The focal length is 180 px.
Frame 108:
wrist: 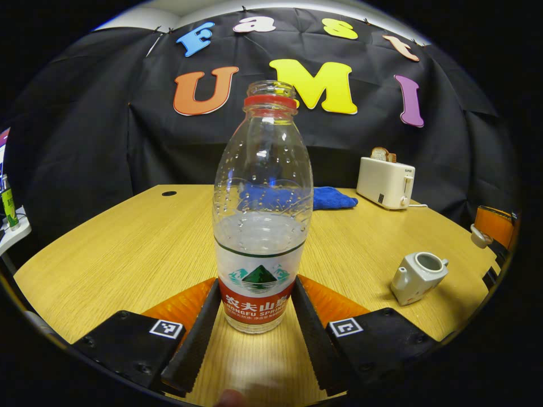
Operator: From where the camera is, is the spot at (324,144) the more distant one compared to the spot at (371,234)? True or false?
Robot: True
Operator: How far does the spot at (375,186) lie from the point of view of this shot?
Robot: 49.7 cm
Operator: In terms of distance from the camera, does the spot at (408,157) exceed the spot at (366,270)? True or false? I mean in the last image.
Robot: True
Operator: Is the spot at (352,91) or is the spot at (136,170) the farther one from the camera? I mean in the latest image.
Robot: The spot at (136,170)
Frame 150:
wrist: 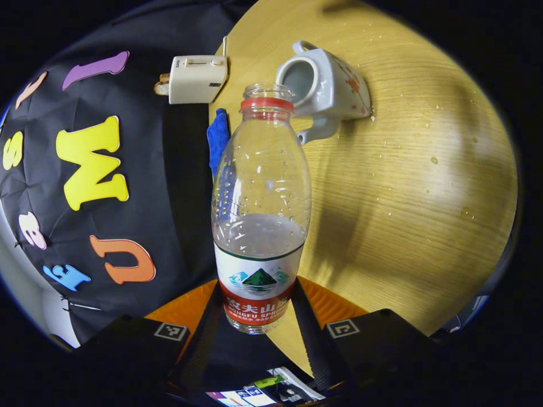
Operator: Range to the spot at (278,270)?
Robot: 10.2 cm
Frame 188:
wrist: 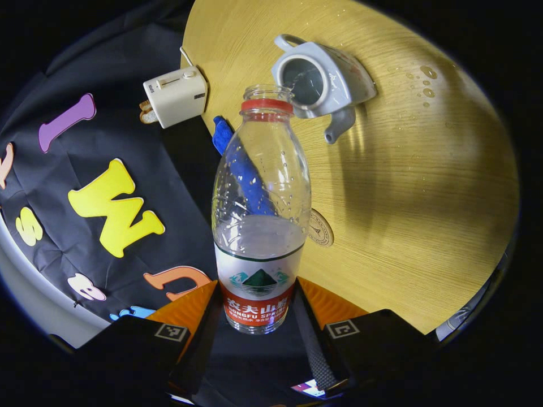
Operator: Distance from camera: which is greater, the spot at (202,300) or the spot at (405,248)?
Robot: The spot at (405,248)
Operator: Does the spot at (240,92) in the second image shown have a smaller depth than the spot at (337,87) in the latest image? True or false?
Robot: False
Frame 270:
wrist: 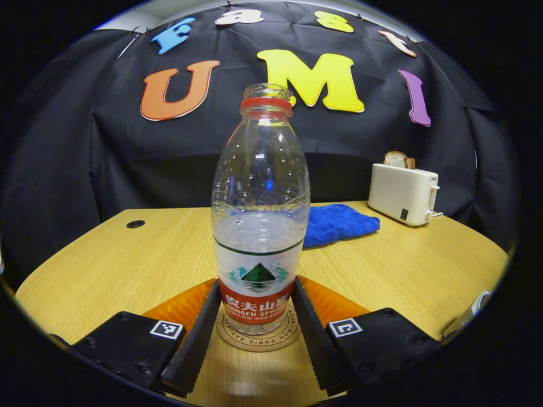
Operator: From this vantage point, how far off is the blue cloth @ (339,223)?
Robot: 33.2 cm
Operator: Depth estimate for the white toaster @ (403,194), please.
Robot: 36.1 cm
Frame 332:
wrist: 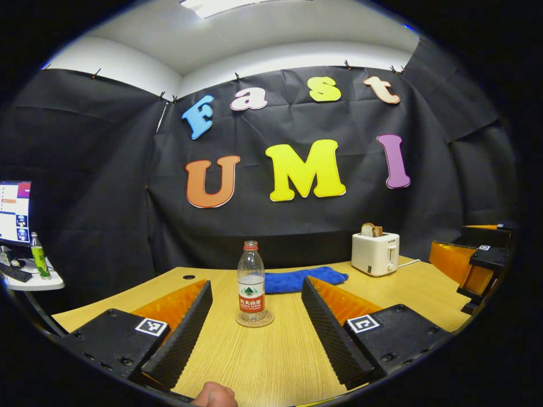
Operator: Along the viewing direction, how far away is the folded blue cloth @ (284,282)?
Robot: 50.1 cm
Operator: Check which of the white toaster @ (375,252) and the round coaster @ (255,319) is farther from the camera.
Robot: The white toaster
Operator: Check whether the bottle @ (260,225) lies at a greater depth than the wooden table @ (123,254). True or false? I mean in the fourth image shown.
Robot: False
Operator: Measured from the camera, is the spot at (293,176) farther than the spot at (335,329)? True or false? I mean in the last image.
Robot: True
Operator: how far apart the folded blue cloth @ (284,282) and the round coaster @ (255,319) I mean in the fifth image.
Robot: 20.7 cm
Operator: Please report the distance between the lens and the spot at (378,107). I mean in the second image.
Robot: 11.2 cm
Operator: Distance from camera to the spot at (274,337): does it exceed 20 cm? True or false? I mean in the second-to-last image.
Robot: False
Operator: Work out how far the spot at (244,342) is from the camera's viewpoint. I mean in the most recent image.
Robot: 23.2 cm
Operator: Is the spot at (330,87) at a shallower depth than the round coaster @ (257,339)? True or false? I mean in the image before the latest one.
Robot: False
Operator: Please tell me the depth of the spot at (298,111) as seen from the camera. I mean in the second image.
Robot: 11.6 cm
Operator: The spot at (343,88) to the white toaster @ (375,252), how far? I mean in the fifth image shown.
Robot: 102.9 cm
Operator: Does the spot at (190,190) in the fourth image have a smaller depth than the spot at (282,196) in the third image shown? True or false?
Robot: False
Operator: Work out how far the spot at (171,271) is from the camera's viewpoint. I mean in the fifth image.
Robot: 63.5 cm
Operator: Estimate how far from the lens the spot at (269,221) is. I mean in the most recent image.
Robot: 74.9 cm
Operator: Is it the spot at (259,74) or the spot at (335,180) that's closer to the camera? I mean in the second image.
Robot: The spot at (335,180)
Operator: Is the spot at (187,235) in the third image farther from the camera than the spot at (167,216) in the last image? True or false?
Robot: False
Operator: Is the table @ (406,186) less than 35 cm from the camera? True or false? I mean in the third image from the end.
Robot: True
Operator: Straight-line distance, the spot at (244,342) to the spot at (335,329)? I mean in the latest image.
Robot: 27.9 cm
